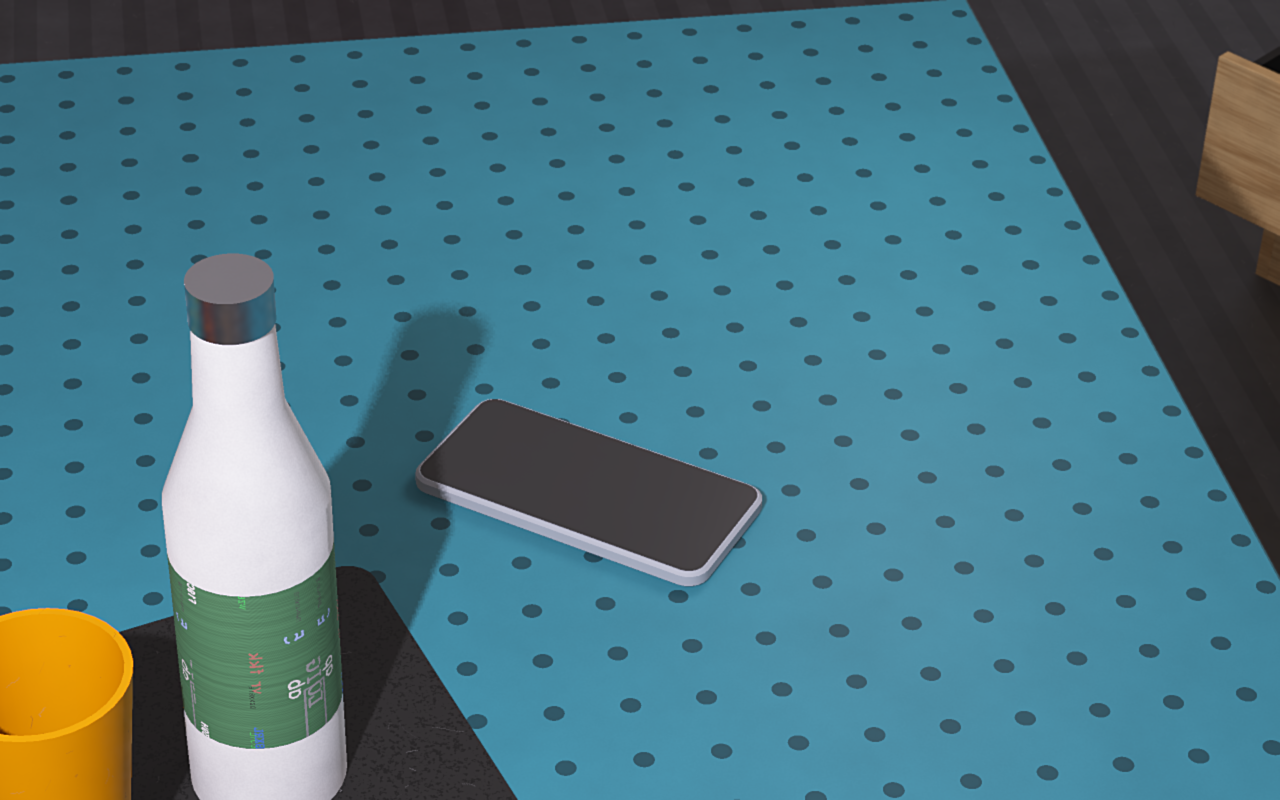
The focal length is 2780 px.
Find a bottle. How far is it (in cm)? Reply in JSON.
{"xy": [251, 558], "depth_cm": 97.3}
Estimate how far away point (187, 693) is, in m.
1.030
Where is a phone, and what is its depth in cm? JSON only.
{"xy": [591, 491], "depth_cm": 120.4}
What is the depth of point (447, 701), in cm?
110.8
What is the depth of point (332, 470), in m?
1.224
